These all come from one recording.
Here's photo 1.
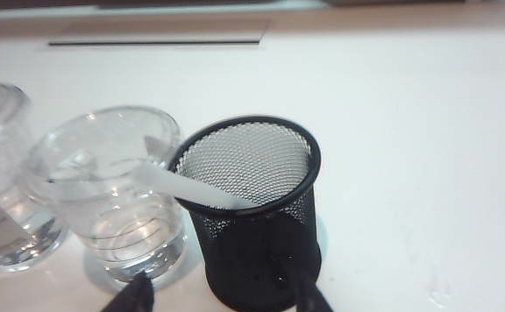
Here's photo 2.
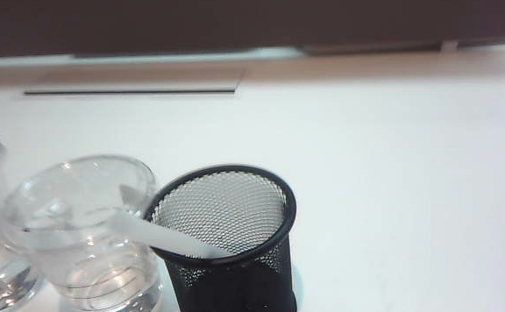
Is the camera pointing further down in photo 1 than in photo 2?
yes
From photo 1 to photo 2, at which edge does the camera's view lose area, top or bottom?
bottom
